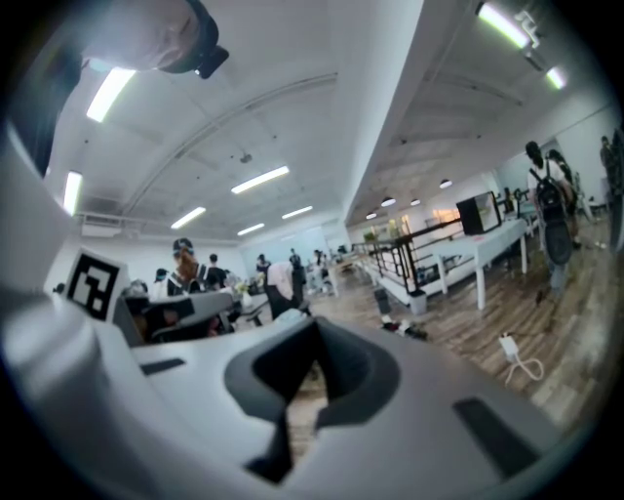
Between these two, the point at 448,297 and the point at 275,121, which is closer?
the point at 448,297

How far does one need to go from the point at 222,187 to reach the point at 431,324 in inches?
205.34

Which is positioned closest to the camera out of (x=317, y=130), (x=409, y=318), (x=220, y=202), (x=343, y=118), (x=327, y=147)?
(x=409, y=318)

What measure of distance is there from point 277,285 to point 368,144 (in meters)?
2.099

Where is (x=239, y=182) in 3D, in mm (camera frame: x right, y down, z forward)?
(-2148, -1803, 3701)

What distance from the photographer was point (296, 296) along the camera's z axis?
64.05 inches

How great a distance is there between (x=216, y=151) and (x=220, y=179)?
1001 mm

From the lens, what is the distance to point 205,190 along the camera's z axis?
3.396 metres

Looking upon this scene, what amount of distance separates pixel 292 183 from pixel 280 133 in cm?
227.0

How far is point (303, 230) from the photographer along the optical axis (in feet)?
19.302

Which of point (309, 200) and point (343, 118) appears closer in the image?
point (343, 118)

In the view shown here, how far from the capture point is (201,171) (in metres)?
2.661

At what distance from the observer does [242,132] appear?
2.172m

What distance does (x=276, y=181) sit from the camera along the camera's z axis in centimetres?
433.6

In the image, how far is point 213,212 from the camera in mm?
4697

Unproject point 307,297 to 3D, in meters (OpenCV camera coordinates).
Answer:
(-0.208, 1.463, 3.998)

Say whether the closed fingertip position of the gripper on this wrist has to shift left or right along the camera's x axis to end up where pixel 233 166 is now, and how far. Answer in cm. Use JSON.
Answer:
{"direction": "left", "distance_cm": 195.1}

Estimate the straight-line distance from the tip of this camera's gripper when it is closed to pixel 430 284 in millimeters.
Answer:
2689

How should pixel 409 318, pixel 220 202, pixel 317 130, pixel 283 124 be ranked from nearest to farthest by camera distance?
1. pixel 409 318
2. pixel 283 124
3. pixel 317 130
4. pixel 220 202

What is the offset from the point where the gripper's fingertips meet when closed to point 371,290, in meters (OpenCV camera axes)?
(1.241, 0.919, 2.871)

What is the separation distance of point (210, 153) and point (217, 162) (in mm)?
338

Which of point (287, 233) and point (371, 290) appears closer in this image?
point (371, 290)

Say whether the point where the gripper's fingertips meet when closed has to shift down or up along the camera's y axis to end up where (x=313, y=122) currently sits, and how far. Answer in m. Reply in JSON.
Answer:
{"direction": "up", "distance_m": 2.547}

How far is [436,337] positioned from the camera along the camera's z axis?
105.2 cm

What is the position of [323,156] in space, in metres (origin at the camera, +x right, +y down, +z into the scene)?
(0.232, -2.507, 3.759)

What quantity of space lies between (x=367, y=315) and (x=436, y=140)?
17.401 ft

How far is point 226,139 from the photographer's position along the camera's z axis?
2177 millimetres
